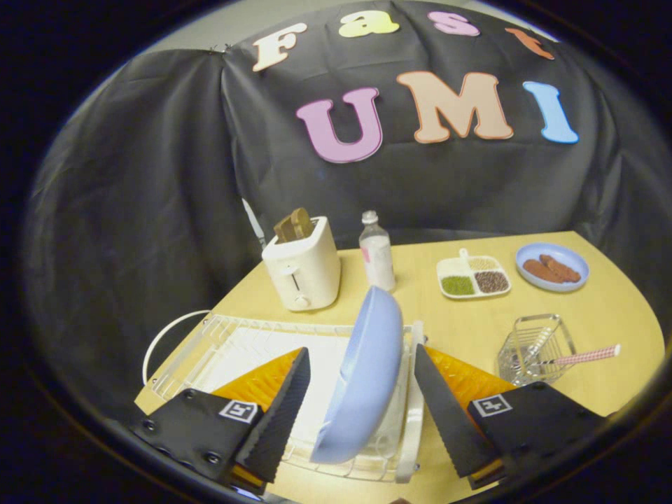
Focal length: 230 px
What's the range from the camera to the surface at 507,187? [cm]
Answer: around 57.9 cm
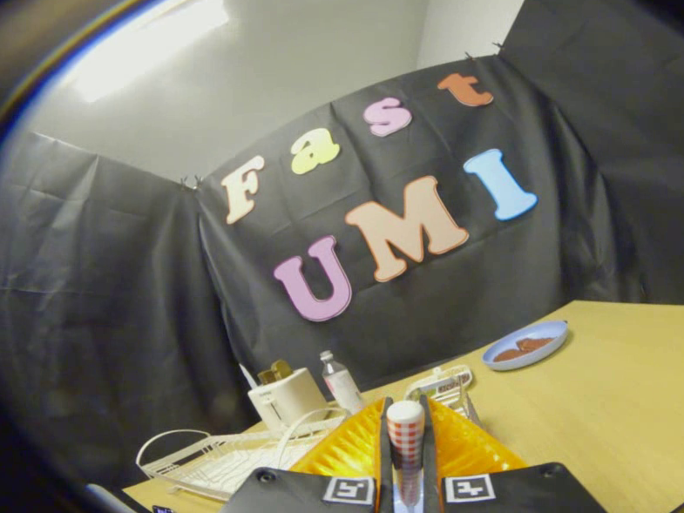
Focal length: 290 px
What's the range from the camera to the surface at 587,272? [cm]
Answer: around 67.1 cm
